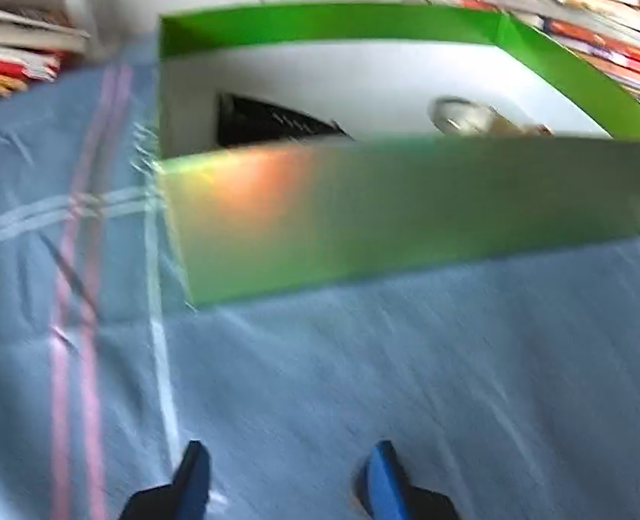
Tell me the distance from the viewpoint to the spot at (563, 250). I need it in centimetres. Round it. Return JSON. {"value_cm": 23}
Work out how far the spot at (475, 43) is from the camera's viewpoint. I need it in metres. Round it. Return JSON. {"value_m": 0.35}
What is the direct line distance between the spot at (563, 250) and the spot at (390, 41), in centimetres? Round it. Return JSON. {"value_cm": 20}
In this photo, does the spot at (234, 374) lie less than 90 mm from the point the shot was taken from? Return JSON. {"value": false}
